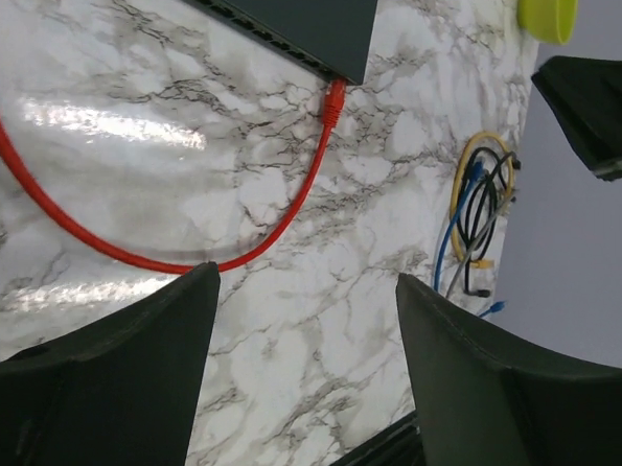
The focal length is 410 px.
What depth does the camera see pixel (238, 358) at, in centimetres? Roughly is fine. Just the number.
29
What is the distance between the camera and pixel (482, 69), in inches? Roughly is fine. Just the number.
20
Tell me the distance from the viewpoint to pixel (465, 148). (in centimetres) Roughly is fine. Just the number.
51
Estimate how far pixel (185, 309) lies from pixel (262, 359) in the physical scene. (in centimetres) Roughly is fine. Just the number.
20
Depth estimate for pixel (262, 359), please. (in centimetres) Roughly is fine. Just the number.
31
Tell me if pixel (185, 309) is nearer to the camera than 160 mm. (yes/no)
Yes.
